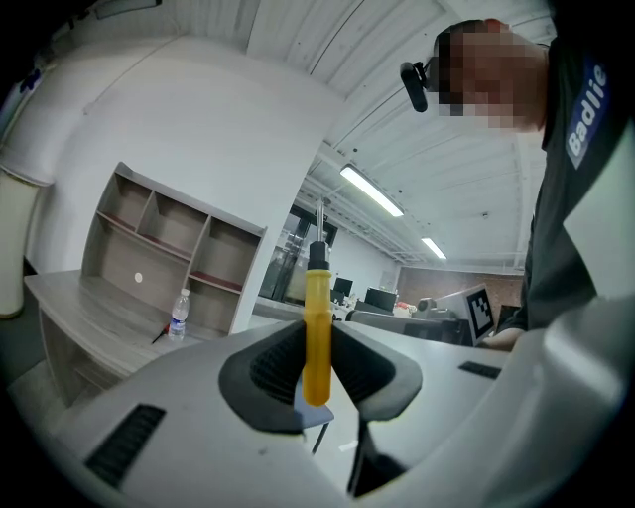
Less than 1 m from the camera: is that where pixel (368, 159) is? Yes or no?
no
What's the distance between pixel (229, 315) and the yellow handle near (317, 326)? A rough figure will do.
0.8 m
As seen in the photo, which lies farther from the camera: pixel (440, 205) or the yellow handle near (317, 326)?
That's pixel (440, 205).
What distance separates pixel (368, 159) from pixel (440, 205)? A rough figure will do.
Looks like 1.5 m.
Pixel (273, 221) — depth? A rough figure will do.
Depth: 0.8 m.
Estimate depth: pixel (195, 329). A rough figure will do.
Roughly 0.5 m.
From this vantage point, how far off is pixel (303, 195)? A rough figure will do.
Close to 3.2 m.
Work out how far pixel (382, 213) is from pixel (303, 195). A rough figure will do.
Around 1.8 m.
